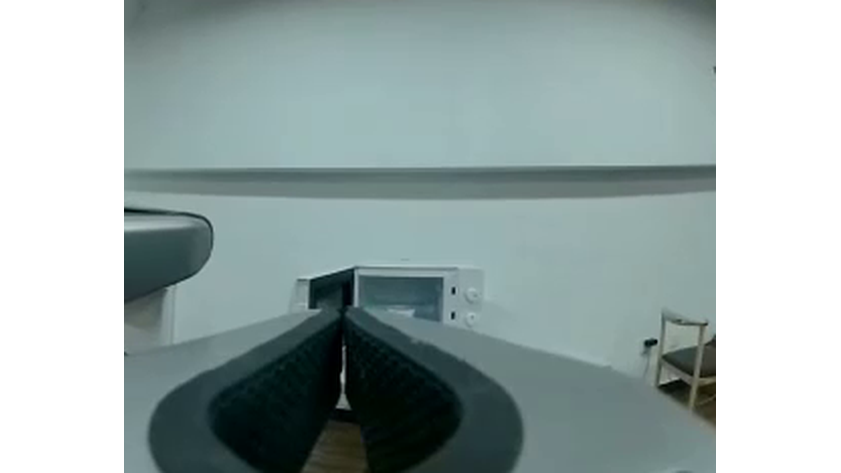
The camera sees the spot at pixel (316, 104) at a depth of 1.5 m.
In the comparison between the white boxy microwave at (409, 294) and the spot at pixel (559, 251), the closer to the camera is the white boxy microwave at (409, 294).
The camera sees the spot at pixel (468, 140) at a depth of 1.5 m.
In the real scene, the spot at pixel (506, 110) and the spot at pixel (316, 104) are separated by 1.0 m, point to point.
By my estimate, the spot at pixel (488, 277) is 1.6 m from the camera.
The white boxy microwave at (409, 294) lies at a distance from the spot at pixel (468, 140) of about 0.9 m.
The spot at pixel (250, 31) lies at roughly 1.5 m from the camera.
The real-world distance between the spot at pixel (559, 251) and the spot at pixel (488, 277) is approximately 0.4 m.
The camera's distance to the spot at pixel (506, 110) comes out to 1.5 m.
